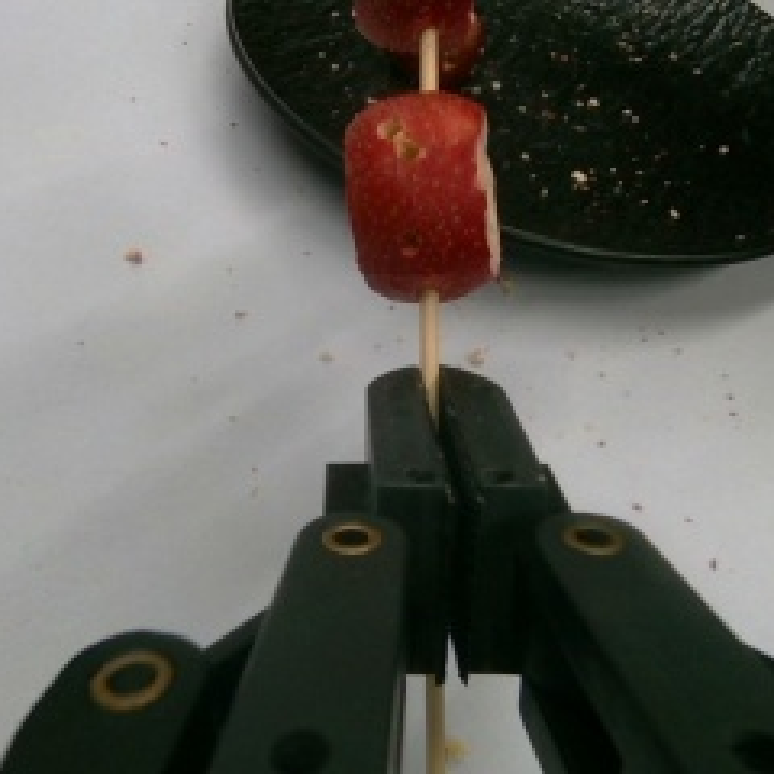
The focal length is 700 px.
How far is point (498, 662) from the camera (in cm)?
7.7
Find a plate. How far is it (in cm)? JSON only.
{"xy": [675, 140], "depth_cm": 22.8}
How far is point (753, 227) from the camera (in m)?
0.19
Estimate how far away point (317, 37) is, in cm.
22.4
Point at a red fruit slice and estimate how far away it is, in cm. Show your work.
Position in the image: (417, 169)
Edge pixels: (409, 94), (430, 289)
Span in the image = sqrt((430 - 409)^2 + (289 - 94)^2) = 196 px
True span ≈ 2.3 cm
Depth = focal length * true span / span in the image = 700 * 2.3 / 196 = 8.2 cm
